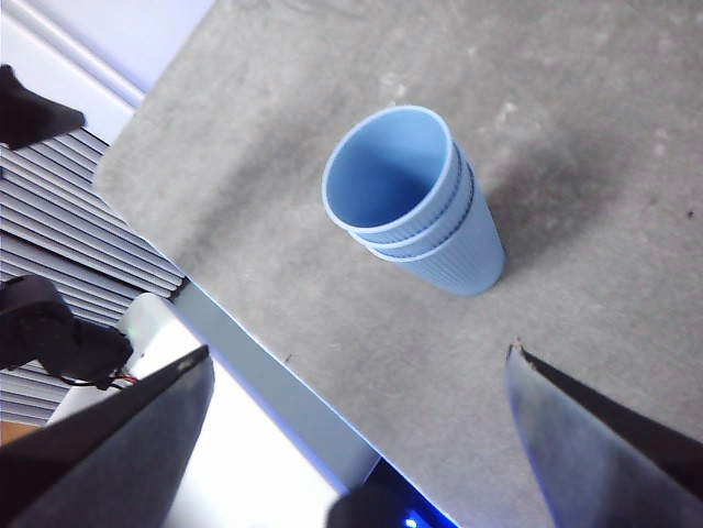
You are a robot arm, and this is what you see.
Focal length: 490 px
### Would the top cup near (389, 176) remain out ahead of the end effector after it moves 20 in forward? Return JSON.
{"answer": false}

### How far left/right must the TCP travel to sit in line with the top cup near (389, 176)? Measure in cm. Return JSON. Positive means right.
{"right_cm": 2.0}

